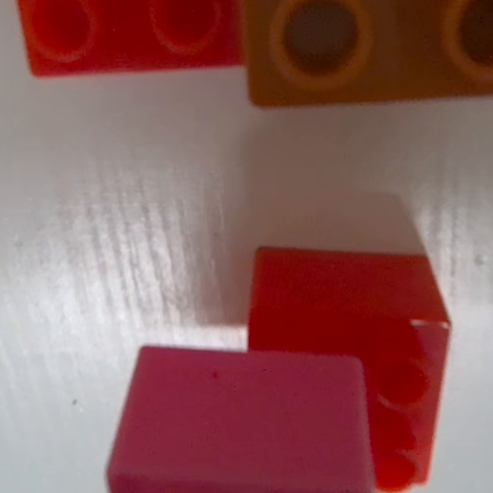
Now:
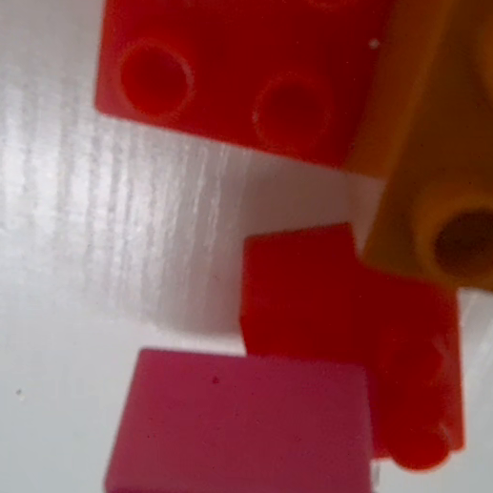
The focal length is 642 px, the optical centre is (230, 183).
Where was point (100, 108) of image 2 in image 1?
[35, 73]
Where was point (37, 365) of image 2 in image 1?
[79, 362]
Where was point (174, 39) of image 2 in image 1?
out of view
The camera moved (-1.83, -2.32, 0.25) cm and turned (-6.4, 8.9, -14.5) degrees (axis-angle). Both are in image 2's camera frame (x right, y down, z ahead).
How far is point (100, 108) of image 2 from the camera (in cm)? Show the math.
Match in image 1: (35, 73)
Lens distortion: small, but non-square pixels can throw off triangulation
Depth by eye: about 7.7 cm
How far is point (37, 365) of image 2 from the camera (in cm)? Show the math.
Match in image 1: (79, 362)
Lens distortion: small, but non-square pixels can throw off triangulation
Depth by eye: about 11.8 cm
